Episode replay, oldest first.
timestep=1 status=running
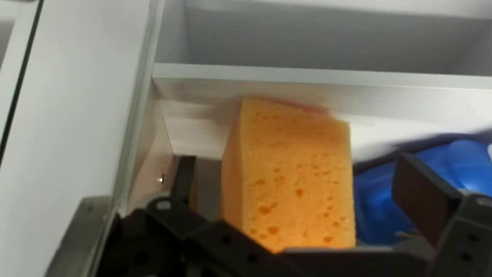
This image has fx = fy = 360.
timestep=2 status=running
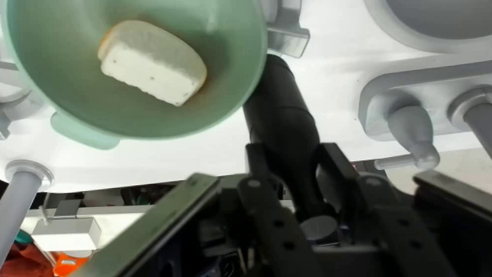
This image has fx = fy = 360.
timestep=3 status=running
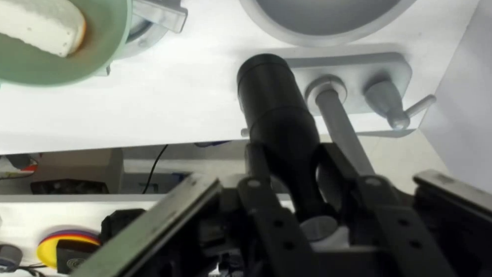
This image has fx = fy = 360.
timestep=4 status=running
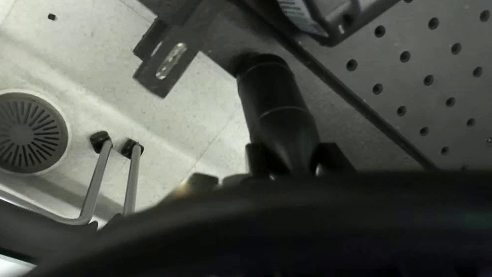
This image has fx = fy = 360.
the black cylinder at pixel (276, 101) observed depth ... 17.6 cm
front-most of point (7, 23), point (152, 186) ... Point (7, 23)
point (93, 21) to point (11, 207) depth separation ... 36.2 cm
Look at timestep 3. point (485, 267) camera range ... 11.1 cm
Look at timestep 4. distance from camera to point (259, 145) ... 16.4 cm
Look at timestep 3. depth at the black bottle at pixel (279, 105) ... 17.6 cm
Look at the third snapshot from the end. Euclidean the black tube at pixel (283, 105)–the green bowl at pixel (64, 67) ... 11.6 cm
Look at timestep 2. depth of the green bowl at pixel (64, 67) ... 18.6 cm
